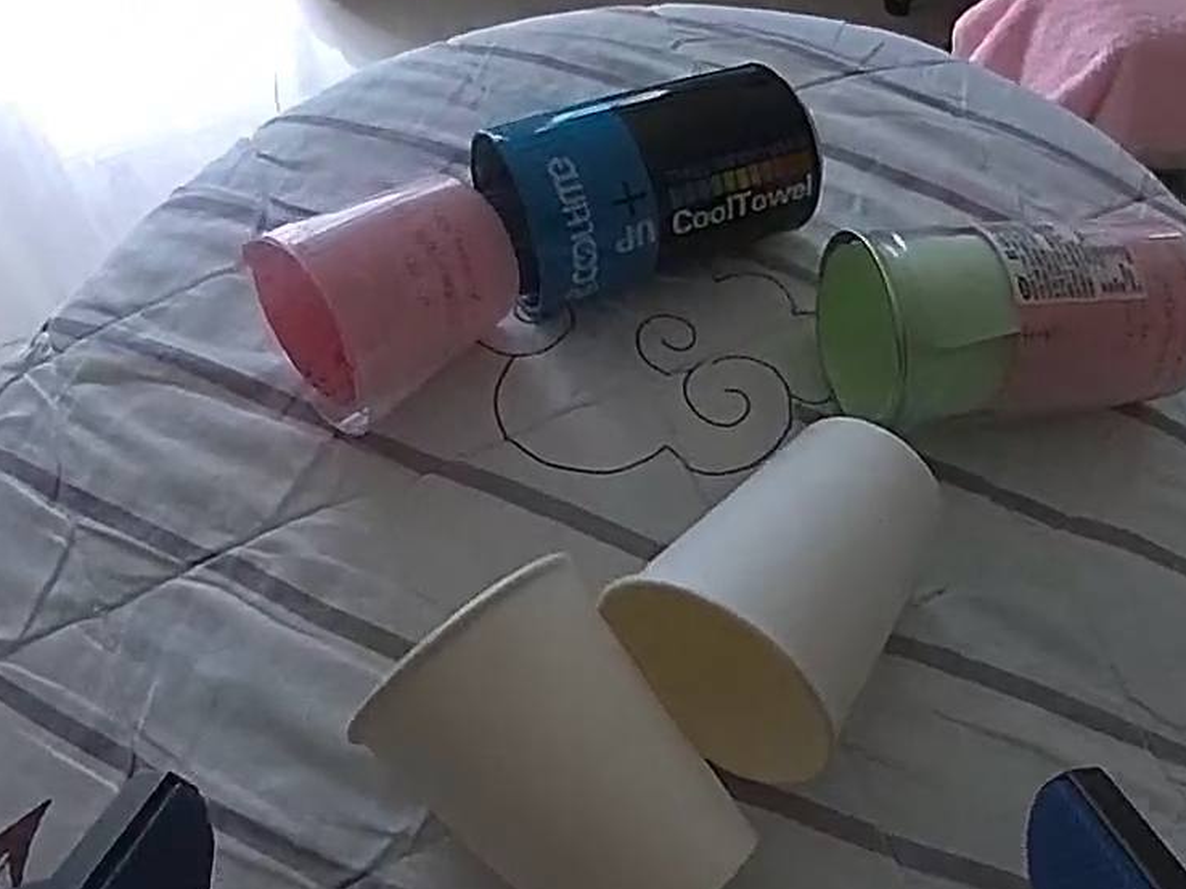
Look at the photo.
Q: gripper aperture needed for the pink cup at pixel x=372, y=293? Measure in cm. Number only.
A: 5.6
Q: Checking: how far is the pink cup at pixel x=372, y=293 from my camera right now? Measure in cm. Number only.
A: 27.4
